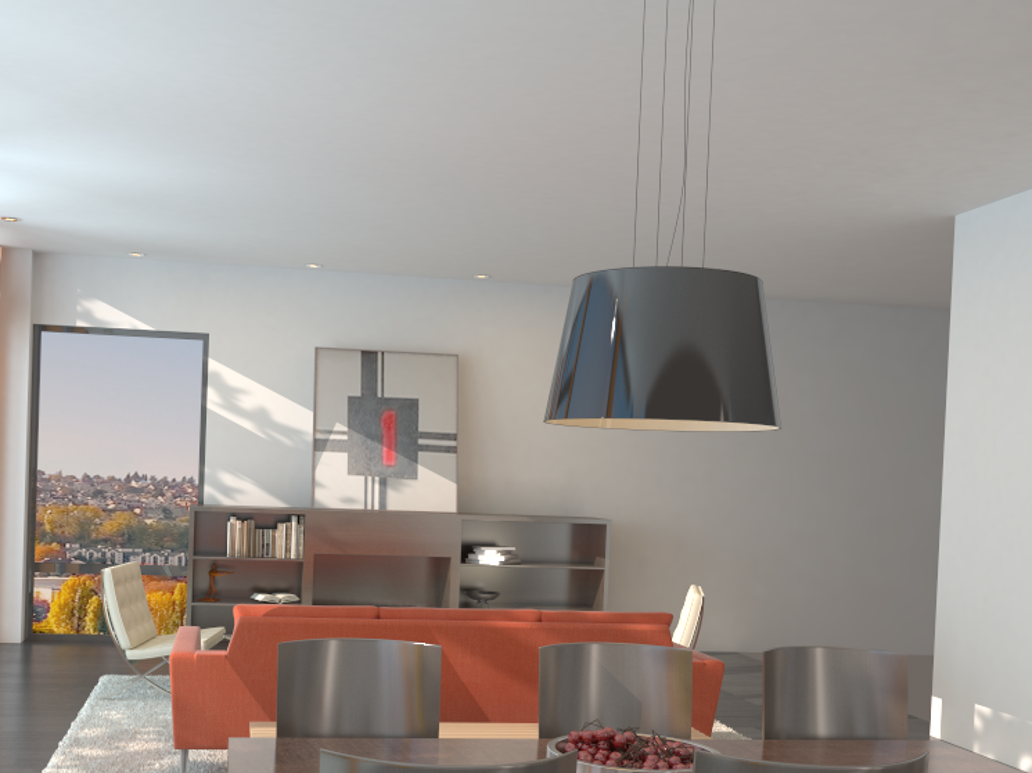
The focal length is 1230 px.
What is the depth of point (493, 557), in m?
10.078
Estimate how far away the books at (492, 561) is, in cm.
1009.8
